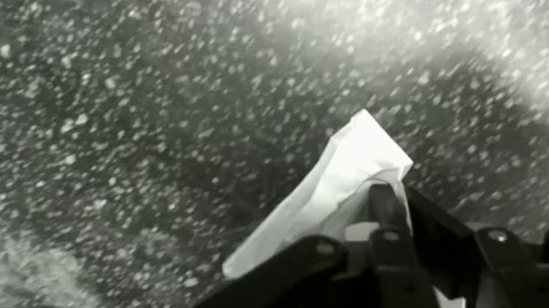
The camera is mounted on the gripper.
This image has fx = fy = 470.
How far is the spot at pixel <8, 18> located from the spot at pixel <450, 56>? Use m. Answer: 0.170 m.
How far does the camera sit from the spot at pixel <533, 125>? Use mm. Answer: 165 mm.
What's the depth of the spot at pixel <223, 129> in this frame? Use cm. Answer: 18.5 cm.
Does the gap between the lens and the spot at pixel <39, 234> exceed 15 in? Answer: No.
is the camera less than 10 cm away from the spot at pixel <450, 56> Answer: No.
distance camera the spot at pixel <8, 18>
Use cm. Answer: 19.3 cm.
